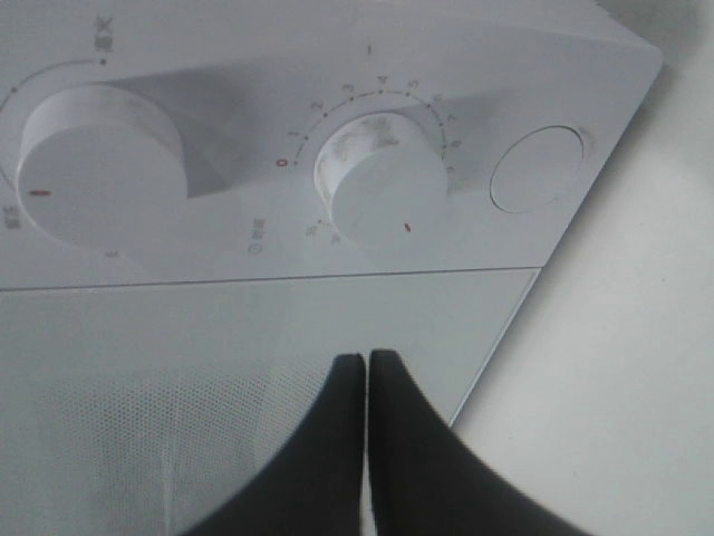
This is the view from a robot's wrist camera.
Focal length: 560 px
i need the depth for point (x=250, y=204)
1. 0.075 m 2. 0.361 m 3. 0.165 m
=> 3. 0.165 m
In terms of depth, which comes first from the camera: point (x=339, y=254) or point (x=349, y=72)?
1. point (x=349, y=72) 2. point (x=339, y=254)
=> 1. point (x=349, y=72)
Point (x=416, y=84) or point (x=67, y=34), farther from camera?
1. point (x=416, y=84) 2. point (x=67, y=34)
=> 1. point (x=416, y=84)
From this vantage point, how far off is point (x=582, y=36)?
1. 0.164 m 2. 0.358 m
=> 1. 0.164 m
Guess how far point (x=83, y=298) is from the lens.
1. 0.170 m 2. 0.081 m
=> 1. 0.170 m
